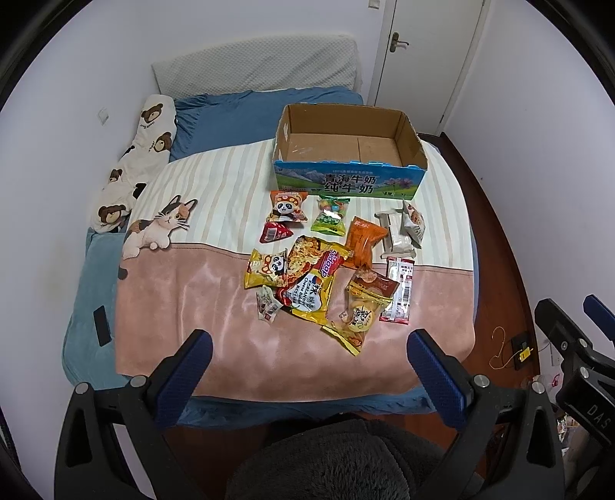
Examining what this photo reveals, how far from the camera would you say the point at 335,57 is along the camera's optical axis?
120.7 cm

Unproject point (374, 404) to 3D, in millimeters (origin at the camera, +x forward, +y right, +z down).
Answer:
(604, 200, 437)

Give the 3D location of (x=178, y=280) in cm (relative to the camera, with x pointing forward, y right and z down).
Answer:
(44.1, -27.2, 4.3)

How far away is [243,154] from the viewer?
1.914ft

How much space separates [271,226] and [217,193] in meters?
0.182

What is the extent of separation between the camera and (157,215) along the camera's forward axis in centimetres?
50.2

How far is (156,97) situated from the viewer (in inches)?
41.93

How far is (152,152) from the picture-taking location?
39.45 inches

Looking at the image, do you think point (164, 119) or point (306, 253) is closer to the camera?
point (306, 253)

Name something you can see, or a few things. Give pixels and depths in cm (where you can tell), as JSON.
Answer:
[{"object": "open cardboard box", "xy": [348, 180], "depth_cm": 47.9}, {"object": "dark phone", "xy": [102, 325]}, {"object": "yellow cracker bag", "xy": [363, 312], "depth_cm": 40.6}, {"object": "green candy bag", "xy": [331, 215], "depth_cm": 50.6}, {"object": "orange packet", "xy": [363, 242], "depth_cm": 47.5}, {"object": "bear-print pillow", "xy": [134, 169], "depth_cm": 93.7}]

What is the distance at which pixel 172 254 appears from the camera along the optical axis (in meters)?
0.458

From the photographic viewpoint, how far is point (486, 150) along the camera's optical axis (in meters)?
1.381

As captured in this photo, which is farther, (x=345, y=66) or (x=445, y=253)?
(x=345, y=66)

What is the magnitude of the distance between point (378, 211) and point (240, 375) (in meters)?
0.456

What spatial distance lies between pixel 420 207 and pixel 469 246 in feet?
0.515

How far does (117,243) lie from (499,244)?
245.1 cm

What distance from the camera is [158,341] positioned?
39.2cm

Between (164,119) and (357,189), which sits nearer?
(357,189)
